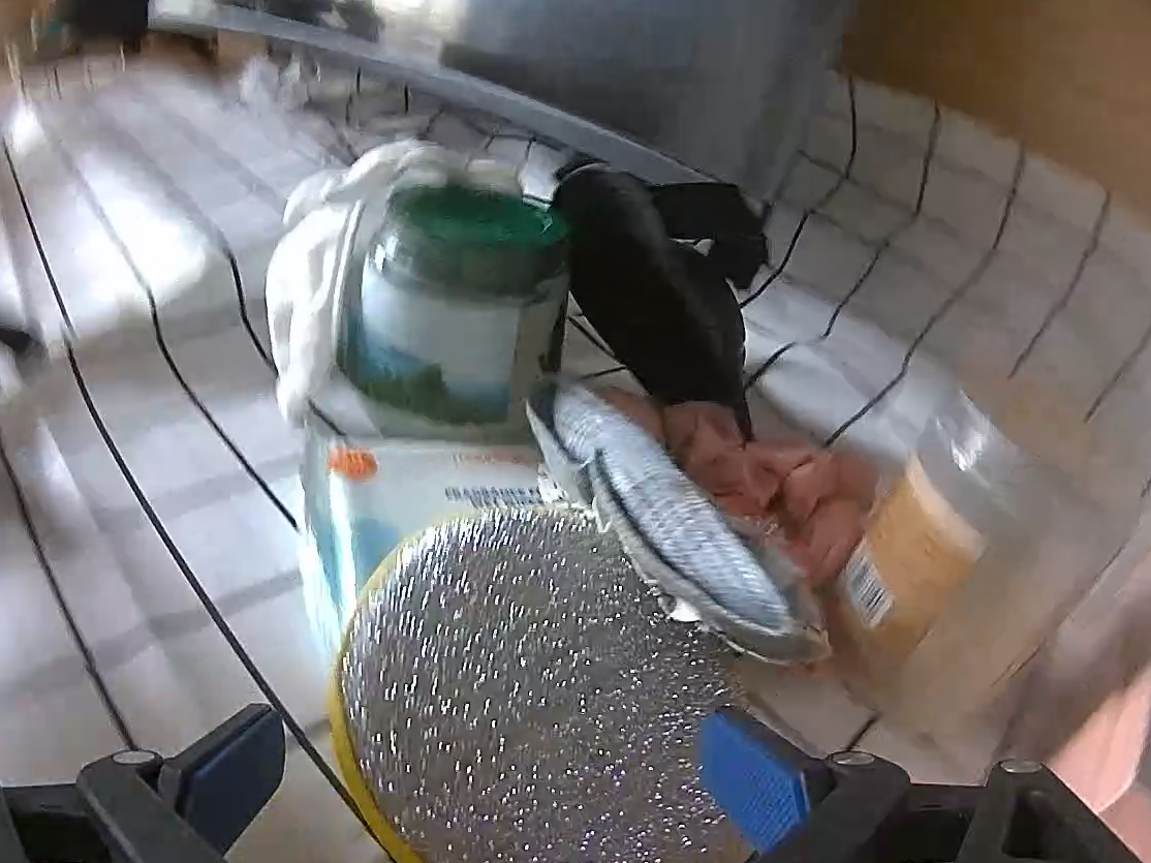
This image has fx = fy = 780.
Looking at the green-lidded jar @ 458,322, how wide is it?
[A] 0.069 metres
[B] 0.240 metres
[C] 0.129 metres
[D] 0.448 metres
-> A
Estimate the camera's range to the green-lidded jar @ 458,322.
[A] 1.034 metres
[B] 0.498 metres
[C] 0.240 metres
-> C
